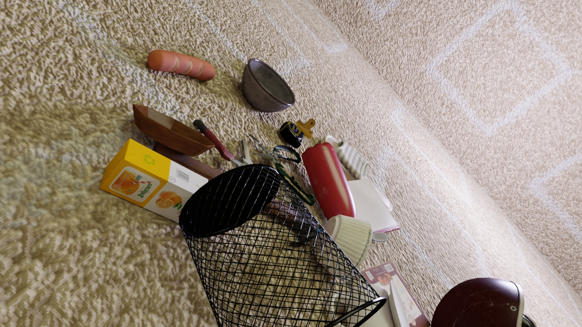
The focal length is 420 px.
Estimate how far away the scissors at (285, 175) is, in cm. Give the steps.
Edges: (248, 134), (314, 201)
Real size across the view: about 19.3 cm
Apparent size = sqrt((314 - 248)^2 + (201 - 134)^2) = 94 px
Distance from the camera = focal length * real size / apparent size = 420 * 19.3 / 94 = 86.2 cm
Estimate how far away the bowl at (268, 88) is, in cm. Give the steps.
Edges: (248, 60), (293, 104)
Real size across the view: about 14.9 cm
Apparent size = sqrt((293 - 248)^2 + (104 - 60)^2) = 63 px
Distance from the camera = focal length * real size / apparent size = 420 * 14.9 / 63 = 99.3 cm
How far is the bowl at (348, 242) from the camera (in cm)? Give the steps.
Edges: (354, 218), (330, 273)
Real size across the view: about 10.7 cm
Apparent size = sqrt((354 - 330)^2 + (273 - 218)^2) = 60 px
Distance from the camera = focal length * real size / apparent size = 420 * 10.7 / 60 = 74.9 cm
